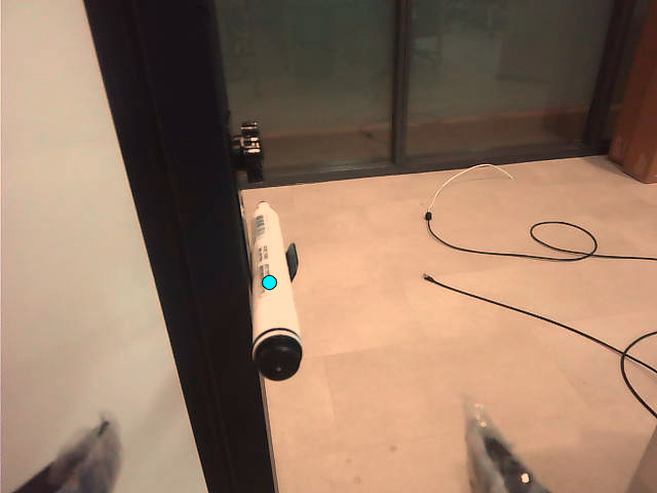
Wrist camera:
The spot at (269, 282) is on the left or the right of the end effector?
Left.

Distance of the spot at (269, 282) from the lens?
About 173 mm.

